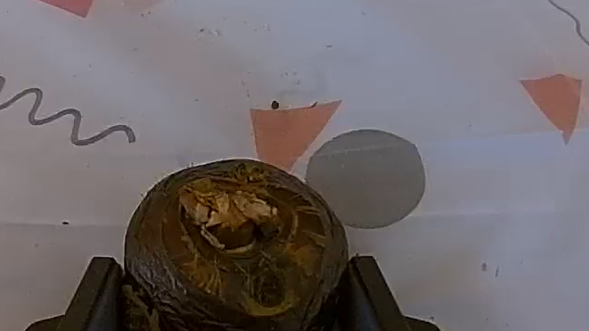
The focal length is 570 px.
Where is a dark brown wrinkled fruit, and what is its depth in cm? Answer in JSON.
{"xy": [235, 252], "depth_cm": 10.4}
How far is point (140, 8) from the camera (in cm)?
19.4
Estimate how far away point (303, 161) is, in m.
0.146
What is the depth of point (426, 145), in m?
0.149
